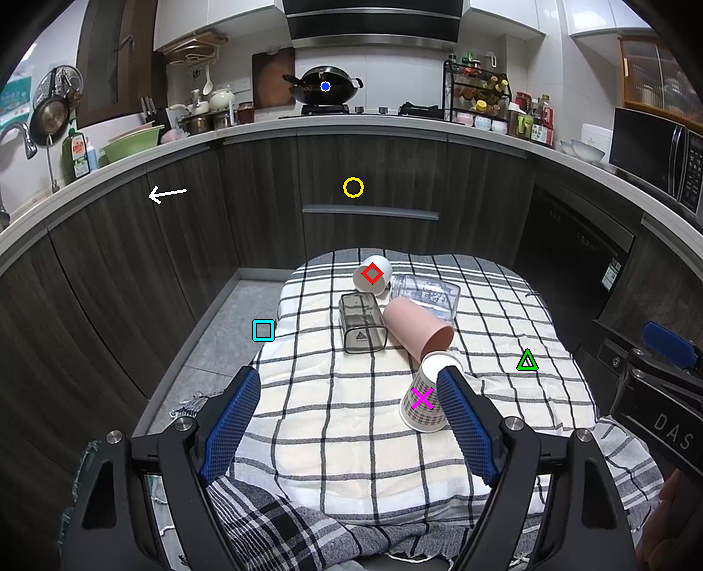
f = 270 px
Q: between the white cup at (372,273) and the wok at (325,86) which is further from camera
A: wok
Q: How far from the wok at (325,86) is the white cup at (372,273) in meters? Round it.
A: 0.99
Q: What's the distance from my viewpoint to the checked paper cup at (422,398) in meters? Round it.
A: 0.29
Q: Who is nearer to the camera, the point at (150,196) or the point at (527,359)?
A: point at (527,359)
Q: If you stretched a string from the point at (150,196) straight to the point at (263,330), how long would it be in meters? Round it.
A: 0.74
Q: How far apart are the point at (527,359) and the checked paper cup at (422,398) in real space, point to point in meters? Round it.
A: 0.26
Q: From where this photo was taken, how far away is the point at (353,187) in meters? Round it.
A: 1.05
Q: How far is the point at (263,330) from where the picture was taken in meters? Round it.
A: 1.16
